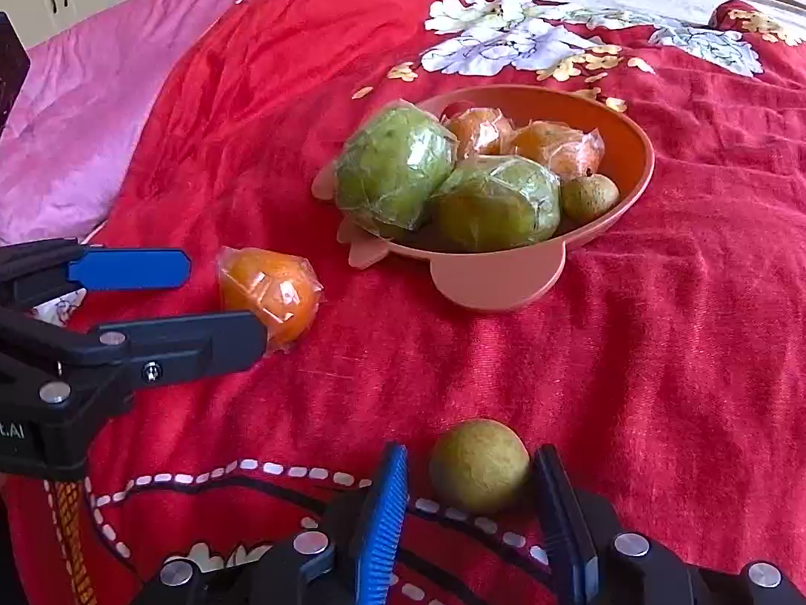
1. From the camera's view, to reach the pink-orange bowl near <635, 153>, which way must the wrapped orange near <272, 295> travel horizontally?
Right
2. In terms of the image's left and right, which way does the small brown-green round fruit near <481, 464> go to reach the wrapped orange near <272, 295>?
Left
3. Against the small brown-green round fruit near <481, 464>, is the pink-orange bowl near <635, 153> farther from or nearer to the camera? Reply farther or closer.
Farther
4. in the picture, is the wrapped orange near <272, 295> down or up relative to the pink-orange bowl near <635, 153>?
Down
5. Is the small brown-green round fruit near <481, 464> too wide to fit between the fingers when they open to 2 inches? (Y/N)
N
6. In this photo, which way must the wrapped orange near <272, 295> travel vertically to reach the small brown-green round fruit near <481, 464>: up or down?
Down
